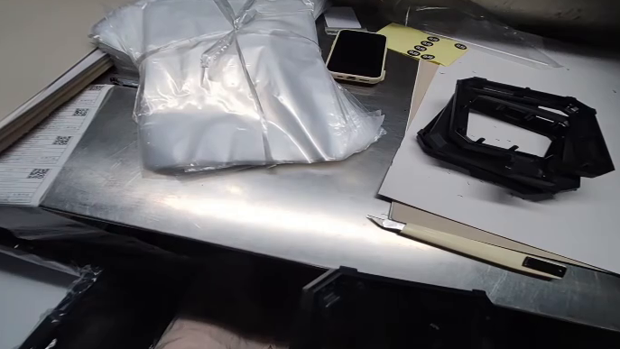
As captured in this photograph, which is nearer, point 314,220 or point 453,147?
point 314,220

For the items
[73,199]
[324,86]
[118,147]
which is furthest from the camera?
[324,86]

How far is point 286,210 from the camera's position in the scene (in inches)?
9.75

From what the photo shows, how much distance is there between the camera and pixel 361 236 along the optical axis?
24.0 cm

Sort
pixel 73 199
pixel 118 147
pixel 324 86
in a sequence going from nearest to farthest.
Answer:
pixel 73 199 < pixel 118 147 < pixel 324 86

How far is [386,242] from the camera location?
0.24m

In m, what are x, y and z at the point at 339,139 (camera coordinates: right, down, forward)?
(0.028, -0.044, 0.281)

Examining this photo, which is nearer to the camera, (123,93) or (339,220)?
(339,220)

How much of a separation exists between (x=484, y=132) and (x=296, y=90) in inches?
8.78

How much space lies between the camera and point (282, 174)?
274 mm

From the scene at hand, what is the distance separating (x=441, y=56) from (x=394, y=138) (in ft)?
0.75

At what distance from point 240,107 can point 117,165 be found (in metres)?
0.14

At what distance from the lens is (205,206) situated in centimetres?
24.2

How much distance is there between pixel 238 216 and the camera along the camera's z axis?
0.24 m

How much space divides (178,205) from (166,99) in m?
0.15

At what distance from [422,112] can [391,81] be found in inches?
3.14

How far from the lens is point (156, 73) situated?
29.5 centimetres

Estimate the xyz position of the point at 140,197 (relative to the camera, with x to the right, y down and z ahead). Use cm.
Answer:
(-14.9, 2.7, 24.1)

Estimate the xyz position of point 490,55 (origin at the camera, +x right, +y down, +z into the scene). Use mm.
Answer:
(261, -230, 441)

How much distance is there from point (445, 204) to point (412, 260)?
77 millimetres

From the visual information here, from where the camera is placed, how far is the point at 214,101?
0.29 m

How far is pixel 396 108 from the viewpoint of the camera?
13.86 inches
